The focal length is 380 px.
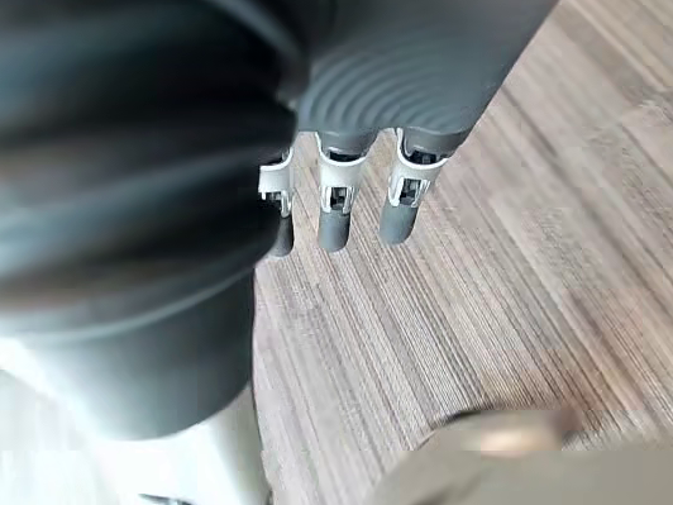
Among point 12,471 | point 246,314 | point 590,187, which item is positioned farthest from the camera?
point 12,471

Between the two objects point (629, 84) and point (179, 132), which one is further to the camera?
point (629, 84)

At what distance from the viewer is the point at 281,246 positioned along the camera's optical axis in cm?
16.9

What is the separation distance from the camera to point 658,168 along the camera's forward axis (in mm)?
488

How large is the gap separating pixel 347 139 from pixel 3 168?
0.319 ft

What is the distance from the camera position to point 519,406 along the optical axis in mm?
495

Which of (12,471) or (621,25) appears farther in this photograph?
(12,471)

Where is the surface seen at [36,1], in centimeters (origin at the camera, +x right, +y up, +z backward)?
(-3.0, 2.5, -3.8)

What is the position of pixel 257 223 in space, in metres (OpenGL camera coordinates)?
(-0.014, 0.005, -0.065)

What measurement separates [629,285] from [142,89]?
0.57 meters

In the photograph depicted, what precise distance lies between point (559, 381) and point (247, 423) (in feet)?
1.70

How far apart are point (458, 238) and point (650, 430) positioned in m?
0.31

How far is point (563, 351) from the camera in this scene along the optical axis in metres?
0.49

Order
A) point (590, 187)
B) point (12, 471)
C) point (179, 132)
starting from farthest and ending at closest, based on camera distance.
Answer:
point (12, 471)
point (590, 187)
point (179, 132)

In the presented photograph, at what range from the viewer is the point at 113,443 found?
0.206 feet

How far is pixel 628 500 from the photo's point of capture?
0.569 ft

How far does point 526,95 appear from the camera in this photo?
1.894 feet

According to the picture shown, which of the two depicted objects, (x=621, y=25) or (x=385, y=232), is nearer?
(x=385, y=232)

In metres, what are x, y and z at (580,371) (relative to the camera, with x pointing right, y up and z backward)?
(0.293, -0.145, -0.475)

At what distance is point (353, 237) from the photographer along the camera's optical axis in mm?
655

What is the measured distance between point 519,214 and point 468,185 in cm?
8.3

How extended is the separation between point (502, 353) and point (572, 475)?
33.3cm

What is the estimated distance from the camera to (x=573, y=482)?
0.19m
